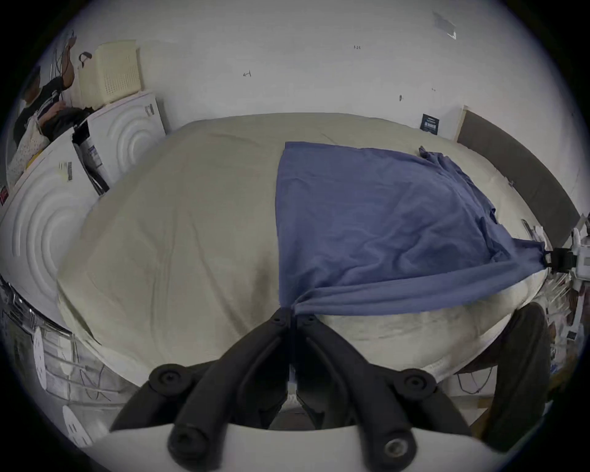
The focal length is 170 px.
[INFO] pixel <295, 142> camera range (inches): 16.9
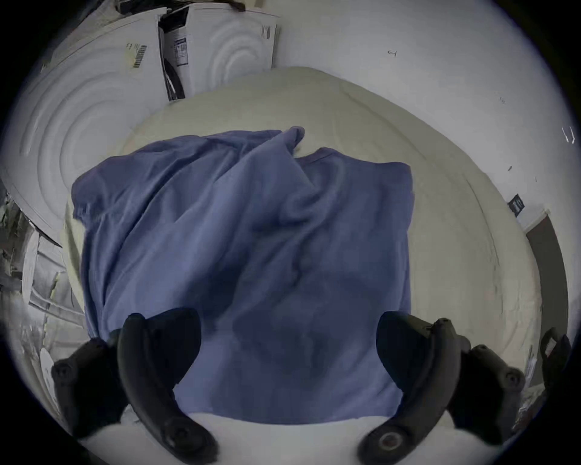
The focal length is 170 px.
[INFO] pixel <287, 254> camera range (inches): 5.3
